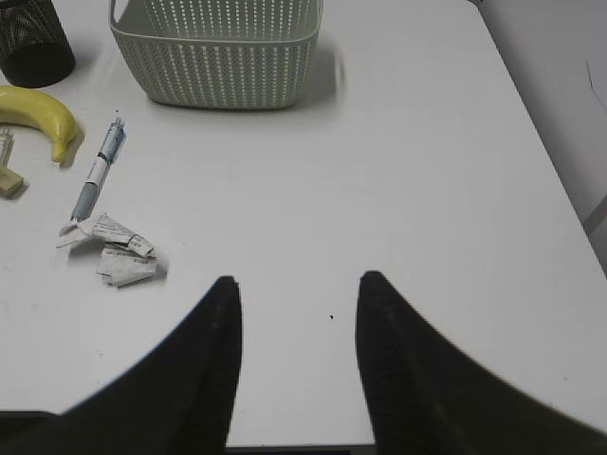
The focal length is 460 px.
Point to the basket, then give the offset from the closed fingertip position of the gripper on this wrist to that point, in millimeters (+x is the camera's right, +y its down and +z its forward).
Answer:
(219, 48), offset (-78, -174, 310)

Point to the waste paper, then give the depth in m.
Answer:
(112,251), 0.372 m

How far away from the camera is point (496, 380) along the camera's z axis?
7.4 cm

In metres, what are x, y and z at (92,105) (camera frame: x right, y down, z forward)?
(-0.229, -0.112, 0.505)

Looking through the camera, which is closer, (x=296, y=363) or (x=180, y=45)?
(x=296, y=363)

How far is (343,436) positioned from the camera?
0.306 m

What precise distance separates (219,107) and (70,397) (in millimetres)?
305

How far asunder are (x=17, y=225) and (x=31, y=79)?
19.8 centimetres

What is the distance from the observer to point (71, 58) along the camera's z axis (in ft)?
1.778

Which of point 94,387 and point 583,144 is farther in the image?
point 583,144

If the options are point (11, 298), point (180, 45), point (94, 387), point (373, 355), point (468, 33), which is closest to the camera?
point (373, 355)

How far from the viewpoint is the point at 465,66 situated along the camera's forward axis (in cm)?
56.1

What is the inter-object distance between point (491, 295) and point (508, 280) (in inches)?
0.88

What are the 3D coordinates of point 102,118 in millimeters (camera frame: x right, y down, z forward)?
(-212, -96, 492)

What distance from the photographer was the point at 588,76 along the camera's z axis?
51.3cm

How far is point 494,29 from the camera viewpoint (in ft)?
1.984

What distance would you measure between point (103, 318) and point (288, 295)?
14.0cm

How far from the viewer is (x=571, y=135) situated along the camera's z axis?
0.476 m

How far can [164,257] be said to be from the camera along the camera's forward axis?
0.387 metres
